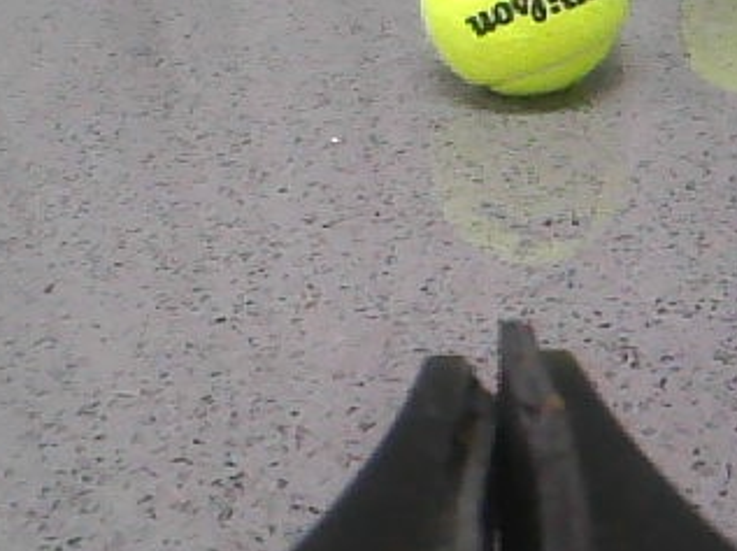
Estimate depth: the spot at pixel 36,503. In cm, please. 23.7 centimetres
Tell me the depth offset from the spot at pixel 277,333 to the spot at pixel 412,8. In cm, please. 20.4 centimetres
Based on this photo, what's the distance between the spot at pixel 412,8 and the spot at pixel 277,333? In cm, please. 24.4 centimetres
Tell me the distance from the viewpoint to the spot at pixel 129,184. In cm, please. 36.0 centimetres
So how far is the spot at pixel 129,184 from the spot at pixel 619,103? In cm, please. 16.0 centimetres
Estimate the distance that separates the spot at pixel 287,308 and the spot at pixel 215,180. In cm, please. 8.2 centimetres
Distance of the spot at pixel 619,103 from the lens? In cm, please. 37.4 centimetres
